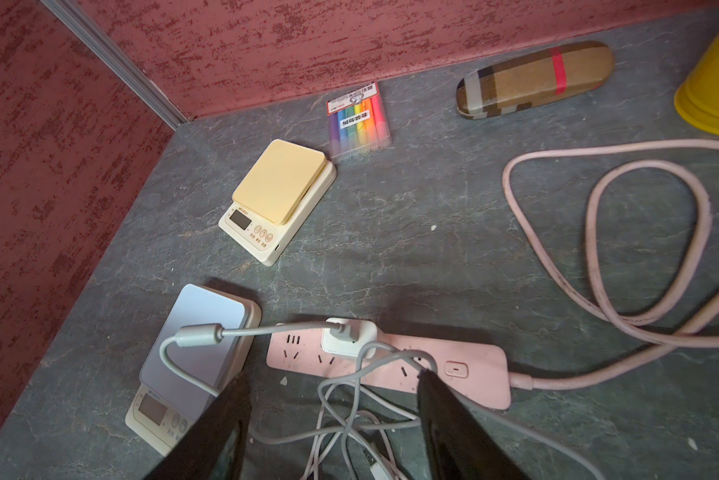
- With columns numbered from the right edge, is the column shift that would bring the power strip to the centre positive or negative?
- positive
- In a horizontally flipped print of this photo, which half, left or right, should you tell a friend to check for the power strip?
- left
